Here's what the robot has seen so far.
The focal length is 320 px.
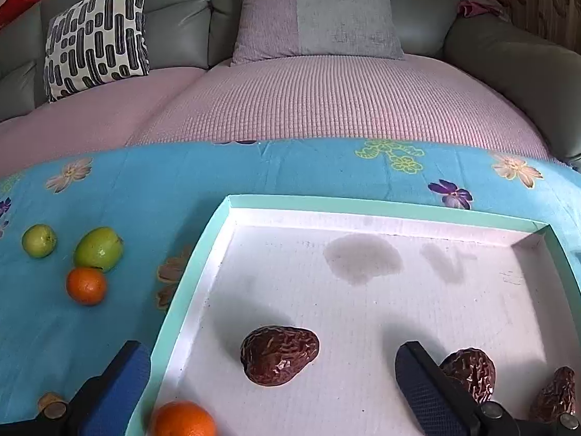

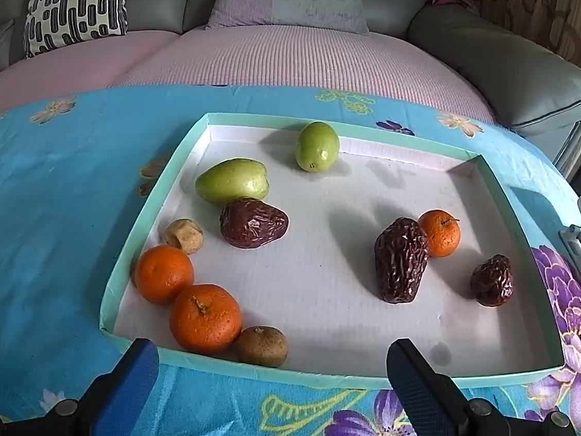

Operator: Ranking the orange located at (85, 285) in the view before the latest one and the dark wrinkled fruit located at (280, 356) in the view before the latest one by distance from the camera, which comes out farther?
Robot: Measured from the camera, the farther of the orange located at (85, 285) in the view before the latest one and the dark wrinkled fruit located at (280, 356) in the view before the latest one is the orange.
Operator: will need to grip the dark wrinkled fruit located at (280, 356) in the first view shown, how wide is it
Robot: To grasp the dark wrinkled fruit located at (280, 356) in the first view shown, the gripper must open about 44 mm.
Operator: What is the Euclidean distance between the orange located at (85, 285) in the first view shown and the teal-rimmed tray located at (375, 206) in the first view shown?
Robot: The estimated distance from the teal-rimmed tray located at (375, 206) in the first view shown to the orange located at (85, 285) in the first view shown is 240 mm.
